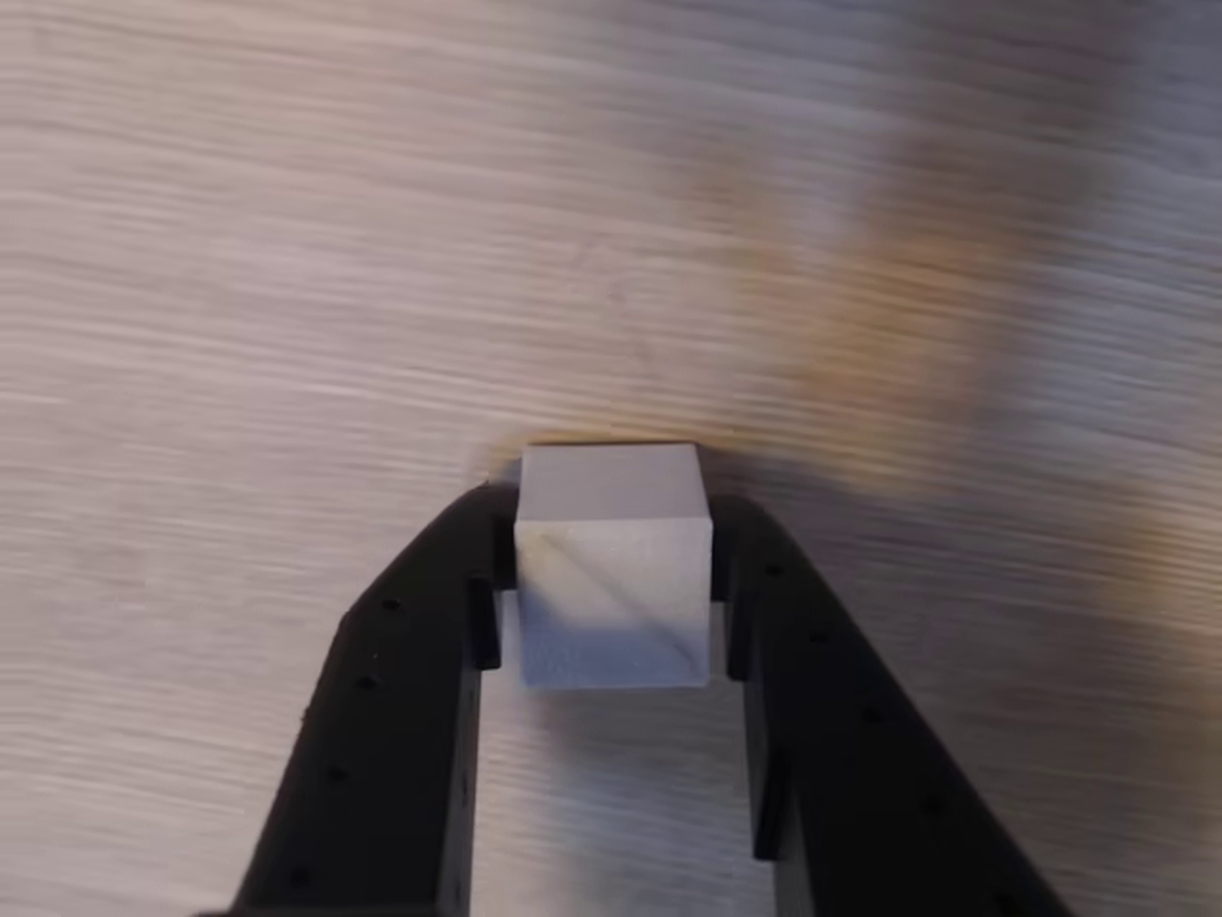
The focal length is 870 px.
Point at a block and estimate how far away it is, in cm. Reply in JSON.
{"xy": [611, 554], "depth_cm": 11.4}
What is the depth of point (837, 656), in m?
0.090
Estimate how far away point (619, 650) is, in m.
0.120
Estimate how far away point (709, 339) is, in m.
0.123
